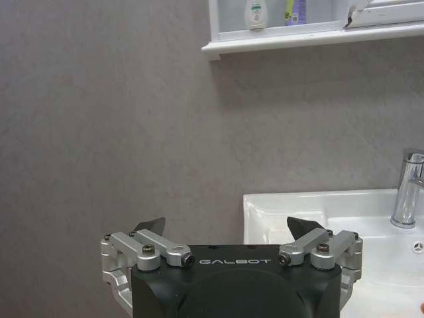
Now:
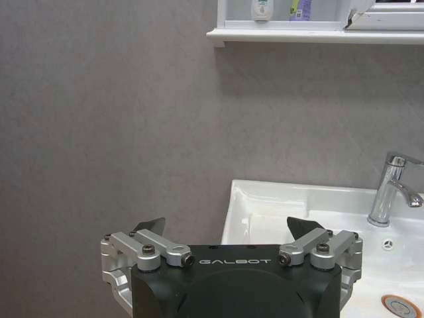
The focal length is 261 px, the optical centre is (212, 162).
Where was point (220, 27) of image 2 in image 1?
[215, 40]
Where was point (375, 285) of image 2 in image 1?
[411, 293]
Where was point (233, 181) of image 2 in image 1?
[244, 196]
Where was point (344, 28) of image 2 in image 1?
[344, 27]
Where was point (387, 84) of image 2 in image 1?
[393, 79]
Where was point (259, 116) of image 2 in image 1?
[264, 126]
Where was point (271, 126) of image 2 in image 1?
[278, 134]
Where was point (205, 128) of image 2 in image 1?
[209, 145]
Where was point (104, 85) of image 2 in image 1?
[101, 111]
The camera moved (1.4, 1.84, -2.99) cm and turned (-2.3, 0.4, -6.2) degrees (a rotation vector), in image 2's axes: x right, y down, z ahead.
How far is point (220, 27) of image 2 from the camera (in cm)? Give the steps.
Match in image 1: (215, 40)
Lens distortion: small
Corrected for the turn = (215, 40) rotated by (2.3, -0.4, 6.2) degrees = (227, 28)
Shift in x = 227 - 220 = 7 px, too small to triangulate
Estimated depth ≈ 58.2 cm
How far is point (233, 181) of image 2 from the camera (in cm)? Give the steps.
Match in image 1: (244, 196)
Lens distortion: small
Corrected for the turn = (244, 196) rotated by (2.3, -0.4, 6.2) degrees = (239, 189)
Shift in y = 189 - 181 = 8 px, too small to triangulate
Estimated depth ≈ 74.7 cm
